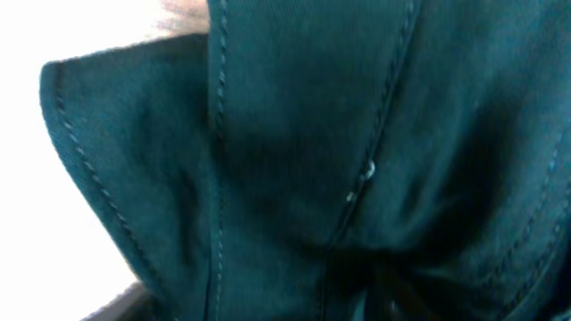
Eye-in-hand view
> Taking depth into account, what's the distance between the point at x=310, y=134 and the point at x=376, y=119? [mm] Roughly is fine.
19
> Find the depth of the point at x=278, y=178. [mm] Roughly is fine.
84
> Estimate the true distance between the point at x=441, y=73 and the point at x=532, y=43. [mm] Roughly is fine.
26
